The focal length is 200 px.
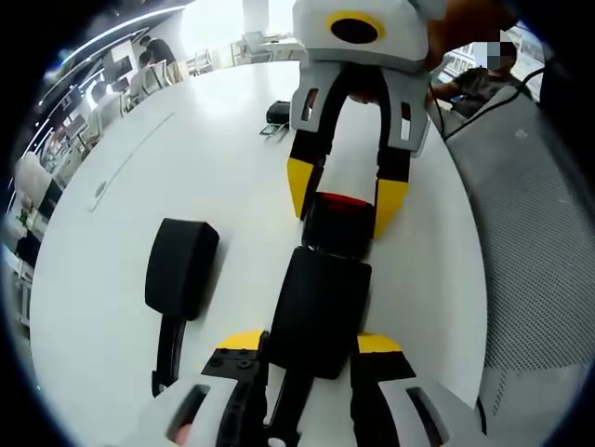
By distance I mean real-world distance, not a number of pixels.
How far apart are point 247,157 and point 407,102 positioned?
0.169 metres

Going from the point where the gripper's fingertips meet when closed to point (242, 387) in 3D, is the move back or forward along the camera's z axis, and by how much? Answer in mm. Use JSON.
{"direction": "back", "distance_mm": 65}

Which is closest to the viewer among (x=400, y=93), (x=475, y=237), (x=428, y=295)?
(x=400, y=93)

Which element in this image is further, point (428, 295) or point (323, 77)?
point (428, 295)

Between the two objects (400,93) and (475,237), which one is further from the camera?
(475,237)

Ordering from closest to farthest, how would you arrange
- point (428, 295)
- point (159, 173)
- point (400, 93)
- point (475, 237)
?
point (400, 93)
point (428, 295)
point (475, 237)
point (159, 173)

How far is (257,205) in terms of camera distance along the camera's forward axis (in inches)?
6.65

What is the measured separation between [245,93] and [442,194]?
0.385 metres

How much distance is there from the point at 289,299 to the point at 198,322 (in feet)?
0.260

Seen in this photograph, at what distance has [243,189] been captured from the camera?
178mm

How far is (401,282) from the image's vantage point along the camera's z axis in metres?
0.136

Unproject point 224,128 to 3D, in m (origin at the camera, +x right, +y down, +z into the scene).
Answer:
(-0.118, -0.158, 0.236)

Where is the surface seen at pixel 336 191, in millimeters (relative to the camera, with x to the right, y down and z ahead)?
(28, -43, 175)

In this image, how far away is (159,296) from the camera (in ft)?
0.357

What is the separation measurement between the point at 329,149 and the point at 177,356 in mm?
199

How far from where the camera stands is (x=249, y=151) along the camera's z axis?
0.675 feet

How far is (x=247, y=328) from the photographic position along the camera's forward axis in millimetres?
122

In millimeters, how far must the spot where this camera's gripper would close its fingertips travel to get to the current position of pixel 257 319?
39

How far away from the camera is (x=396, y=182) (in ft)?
0.396

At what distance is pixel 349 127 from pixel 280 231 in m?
0.178

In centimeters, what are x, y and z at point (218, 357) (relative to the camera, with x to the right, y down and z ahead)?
(-3.8, 5.2, 6.8)

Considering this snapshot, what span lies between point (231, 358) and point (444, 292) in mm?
159

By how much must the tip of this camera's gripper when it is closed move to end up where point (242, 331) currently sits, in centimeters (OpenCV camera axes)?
(-4.8, 0.6, 0.5)

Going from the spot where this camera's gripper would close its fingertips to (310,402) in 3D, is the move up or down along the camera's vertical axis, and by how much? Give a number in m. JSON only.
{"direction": "down", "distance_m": 0.051}

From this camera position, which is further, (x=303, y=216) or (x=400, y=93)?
(x=303, y=216)

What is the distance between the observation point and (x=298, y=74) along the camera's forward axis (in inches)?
14.35

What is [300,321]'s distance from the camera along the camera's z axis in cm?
9.9
